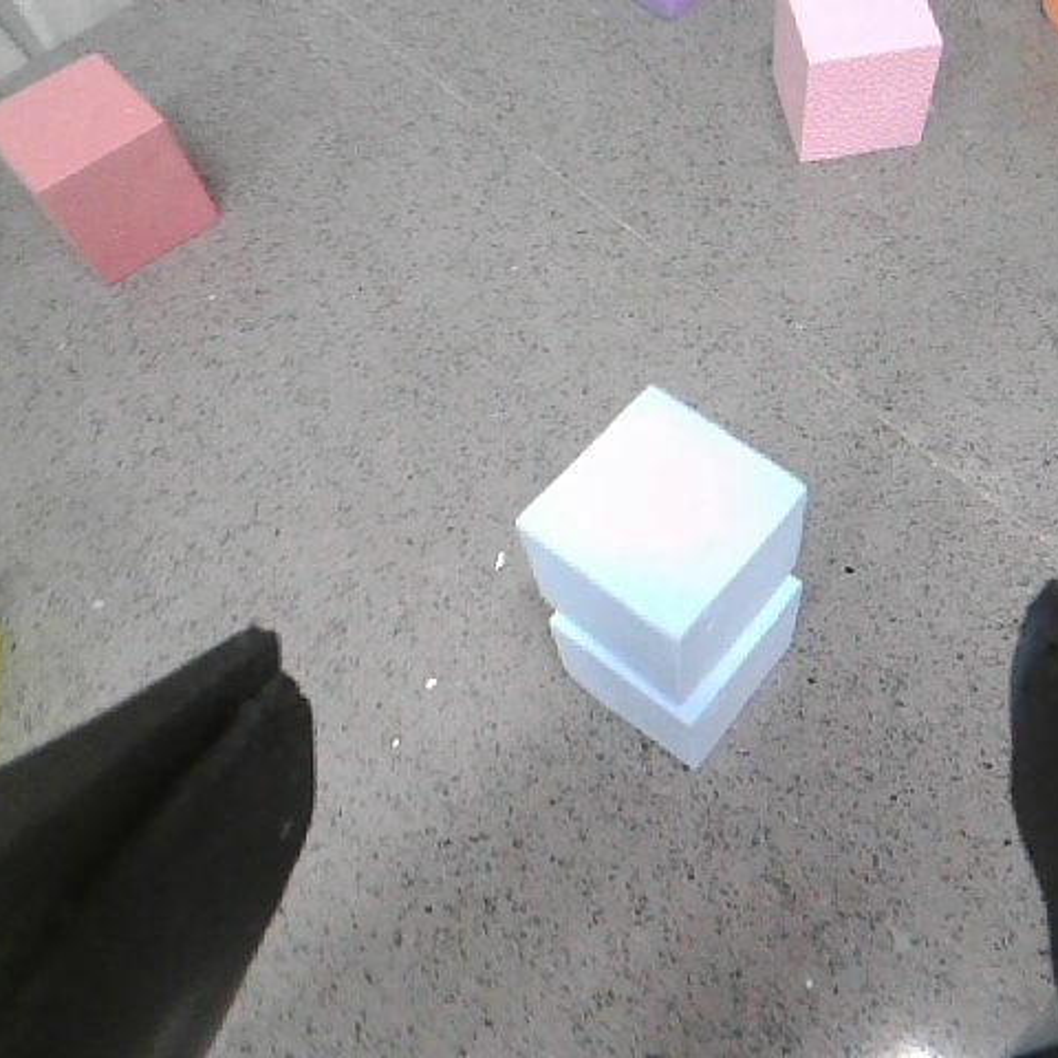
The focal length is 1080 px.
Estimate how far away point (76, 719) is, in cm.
39.4
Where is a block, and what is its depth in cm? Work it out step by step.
Position in the image: (93, 153)
Edges: (44, 210), (159, 118)
Size in the image = √((159 - 44)² + (210 - 118)²) = 147 px
Actual size ≈ 5.9 cm
Depth = focal length · actual size / size in the image = 1080 · 5.9 / 147 = 43.3 cm
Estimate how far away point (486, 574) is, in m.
0.418
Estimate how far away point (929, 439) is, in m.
0.443
